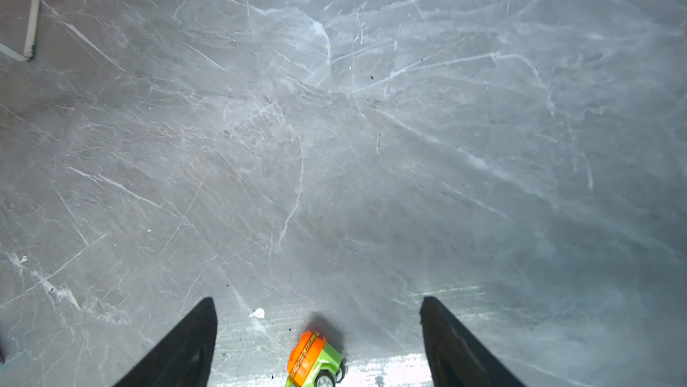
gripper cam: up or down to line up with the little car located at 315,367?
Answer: down
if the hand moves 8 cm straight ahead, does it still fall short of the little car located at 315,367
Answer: nope
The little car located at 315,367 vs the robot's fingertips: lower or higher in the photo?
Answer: lower
